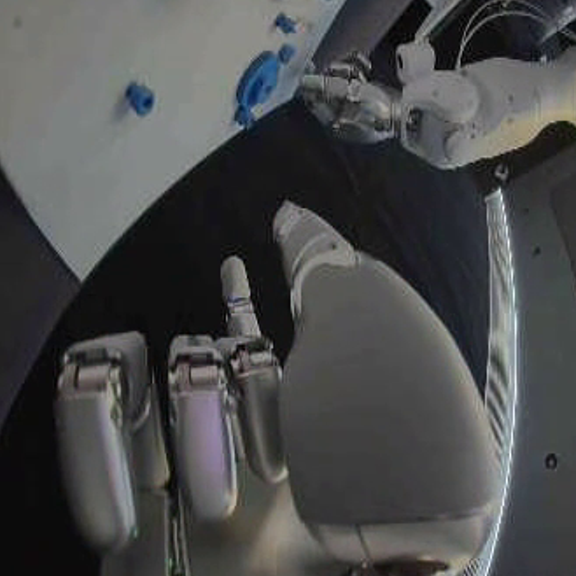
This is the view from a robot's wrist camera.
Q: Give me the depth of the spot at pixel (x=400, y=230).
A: 1006 mm
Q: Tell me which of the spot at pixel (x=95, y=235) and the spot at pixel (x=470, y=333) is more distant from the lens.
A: the spot at pixel (x=470, y=333)
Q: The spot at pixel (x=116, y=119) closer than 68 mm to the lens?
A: no
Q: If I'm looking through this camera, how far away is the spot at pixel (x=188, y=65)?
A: 136 mm
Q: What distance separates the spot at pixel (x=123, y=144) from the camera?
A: 131 mm
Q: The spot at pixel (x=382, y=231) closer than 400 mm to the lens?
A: no
